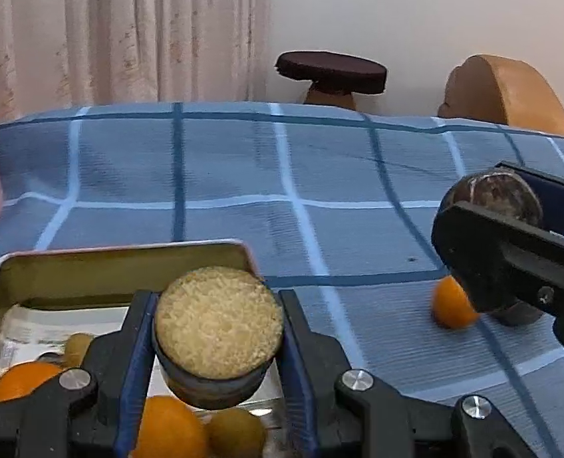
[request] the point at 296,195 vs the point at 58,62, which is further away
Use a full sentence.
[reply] Comparing the point at 296,195 with the point at 58,62, the object at greater depth is the point at 58,62.
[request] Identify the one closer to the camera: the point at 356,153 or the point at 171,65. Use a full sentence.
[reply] Of the point at 356,153 and the point at 171,65, the one in front from the camera's view is the point at 356,153.
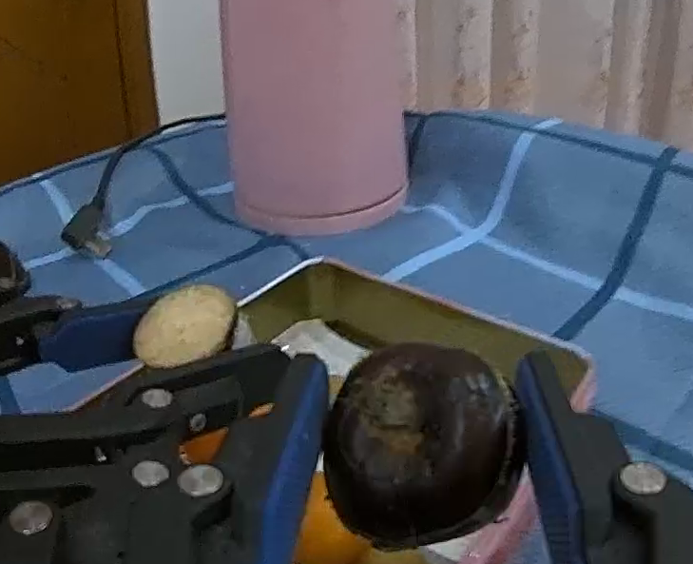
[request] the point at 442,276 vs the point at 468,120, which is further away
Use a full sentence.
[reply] Comparing the point at 442,276 with the point at 468,120, the object at greater depth is the point at 468,120.
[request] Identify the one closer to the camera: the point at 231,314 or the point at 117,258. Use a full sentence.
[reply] Of the point at 231,314 and the point at 117,258, the one in front from the camera's view is the point at 231,314.
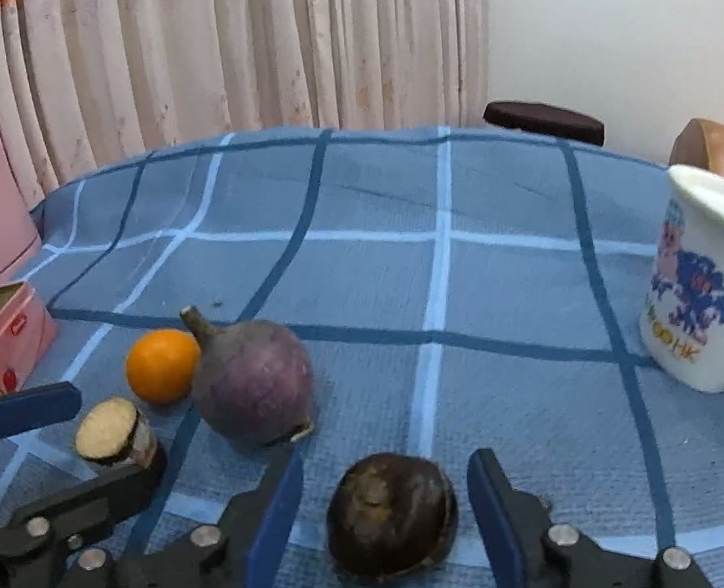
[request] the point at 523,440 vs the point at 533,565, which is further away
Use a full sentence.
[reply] Comparing the point at 523,440 with the point at 533,565, the object at greater depth is the point at 523,440.
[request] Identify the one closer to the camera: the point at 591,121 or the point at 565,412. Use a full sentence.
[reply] Of the point at 591,121 and the point at 565,412, the one in front from the camera's view is the point at 565,412.
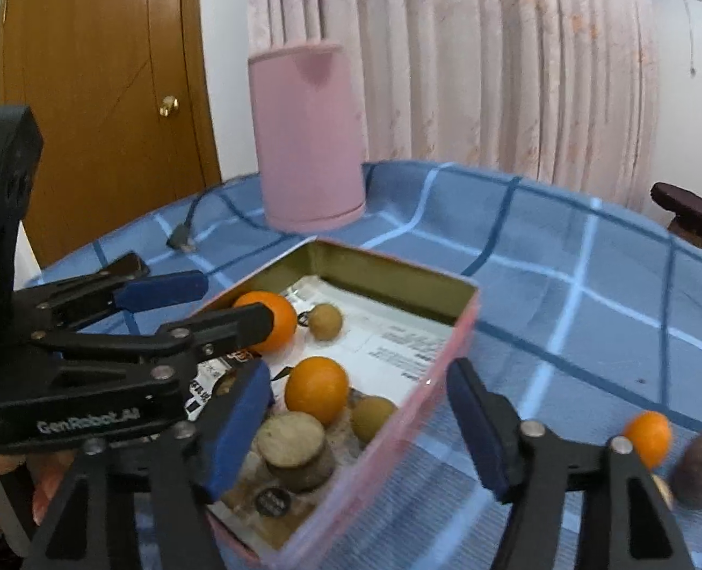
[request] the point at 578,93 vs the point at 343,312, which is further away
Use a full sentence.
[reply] Comparing the point at 578,93 with the point at 343,312, the object at greater depth is the point at 578,93.
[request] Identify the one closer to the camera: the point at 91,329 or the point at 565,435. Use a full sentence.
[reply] Of the point at 91,329 and the point at 565,435, the one in front from the camera's view is the point at 565,435.
